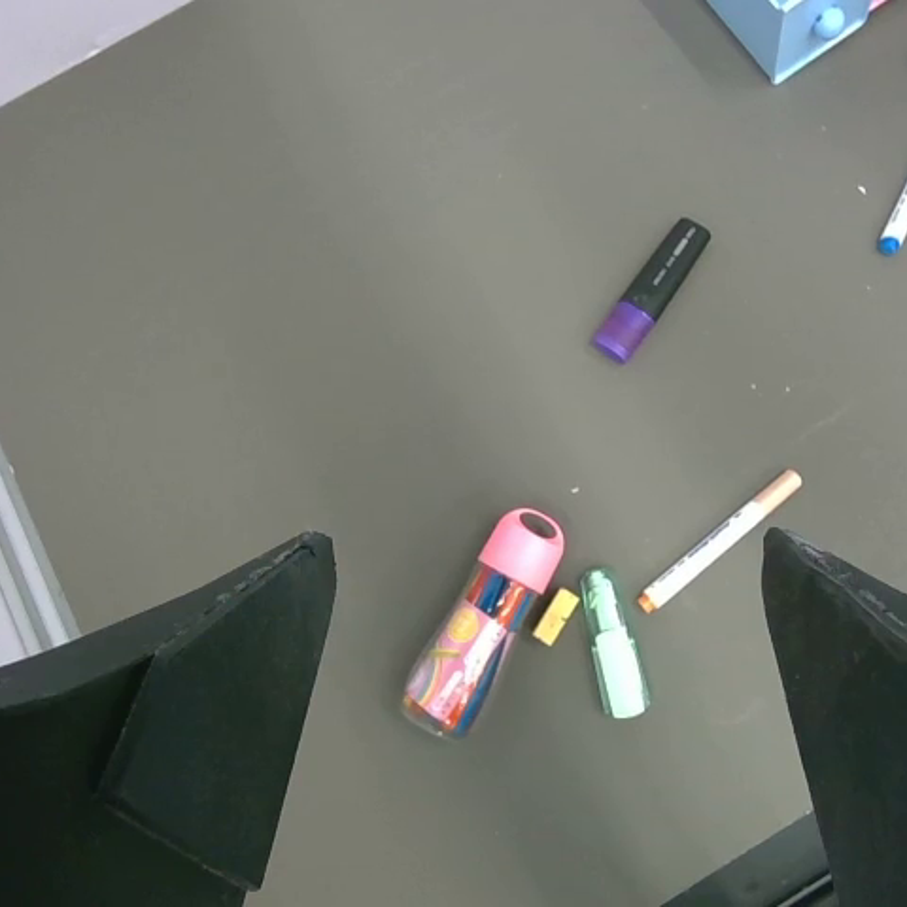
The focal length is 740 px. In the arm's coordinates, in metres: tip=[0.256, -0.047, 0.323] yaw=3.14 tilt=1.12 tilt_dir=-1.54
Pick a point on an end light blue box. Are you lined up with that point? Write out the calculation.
End light blue box: pixel (783, 33)
Spot straight below the gripper: (593, 612)
Gap right in the image ≈ 0.127 m
Gap up in the image ≈ 0.348 m
Image right, in the arm's axes = (cos(yaw), sin(yaw)) = (cos(3.14), sin(3.14)) = (-1.000, 0.002)
Image up, in the arm's axes = (-sin(yaw), cos(yaw)) = (-0.002, -1.000)
Move = gap right · image right + gap up · image up = 0.127 · (-1.000, 0.002) + 0.348 · (-0.002, -1.000) = (-0.128, -0.348) m
Goal = tip + move = (0.256, -0.047) + (-0.128, -0.348) = (0.128, -0.395) m
Length of the move = √((-0.128)² + (-0.348)²) = 0.371 m
Lined up (within 0.02 m)? 0.371 ≥ 0.02, so no
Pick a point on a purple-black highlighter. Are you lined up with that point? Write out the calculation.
Purple-black highlighter: pixel (649, 293)
Spot straight below the gripper: (593, 612)
Gap right in the image ≈ 0.040 m
Gap up in the image ≈ 0.196 m
Image right, in the arm's axes = (cos(yaw), sin(yaw)) = (cos(3.14), sin(3.14)) = (-1.000, 0.002)
Image up, in the arm's axes = (-sin(yaw), cos(yaw)) = (-0.002, -1.000)
Move = gap right · image right + gap up · image up = 0.040 · (-1.000, 0.002) + 0.196 · (-0.002, -1.000) = (-0.040, -0.196) m
Goal = tip + move = (0.256, -0.047) + (-0.040, -0.196) = (0.216, -0.243) m
Length of the move = √((-0.040)² + (-0.196)²) = 0.200 m
Lined up (within 0.02 m)? 0.200 ≥ 0.02, so no
